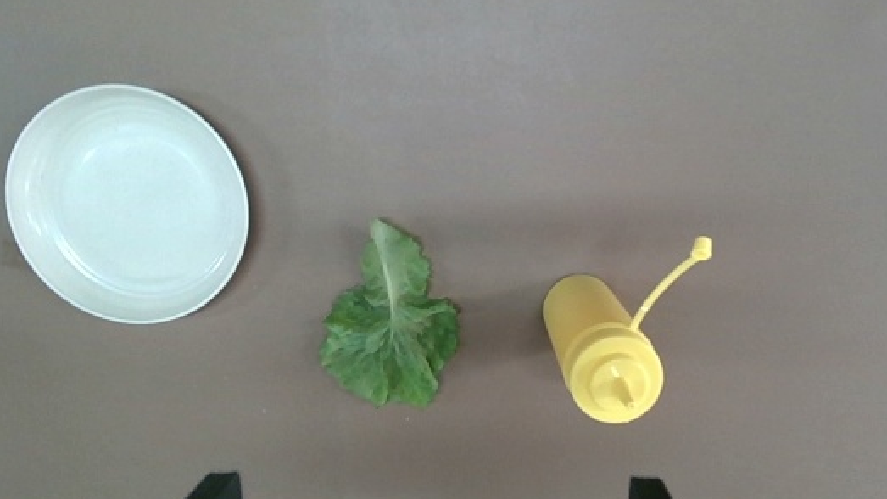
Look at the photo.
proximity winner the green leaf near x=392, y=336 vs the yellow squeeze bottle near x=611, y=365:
The yellow squeeze bottle.
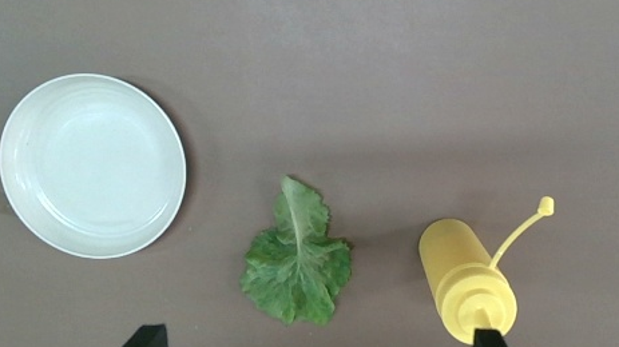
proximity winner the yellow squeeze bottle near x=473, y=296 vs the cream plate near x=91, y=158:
The yellow squeeze bottle.
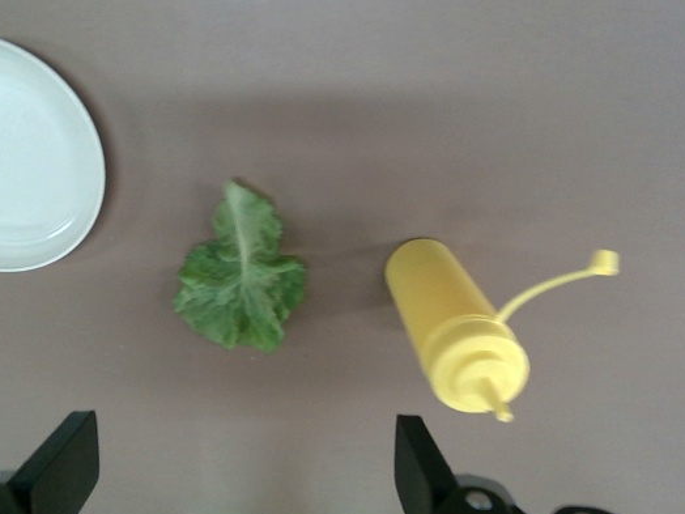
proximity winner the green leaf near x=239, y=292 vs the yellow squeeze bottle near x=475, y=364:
The yellow squeeze bottle.
